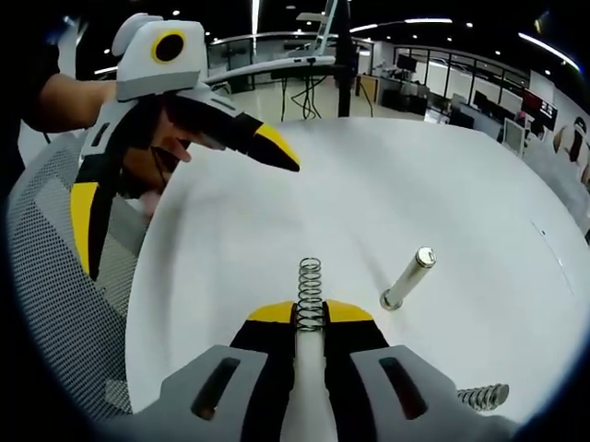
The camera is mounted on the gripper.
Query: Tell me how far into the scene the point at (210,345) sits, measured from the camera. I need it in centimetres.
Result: 9.8 cm
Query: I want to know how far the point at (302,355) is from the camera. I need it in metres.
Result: 0.097 m
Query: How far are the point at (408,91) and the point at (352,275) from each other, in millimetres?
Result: 5182 mm
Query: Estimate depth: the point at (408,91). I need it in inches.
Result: 136.2 in
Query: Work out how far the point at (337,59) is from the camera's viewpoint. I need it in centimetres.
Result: 41.2 cm
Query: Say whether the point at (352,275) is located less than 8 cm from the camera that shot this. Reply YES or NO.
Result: NO
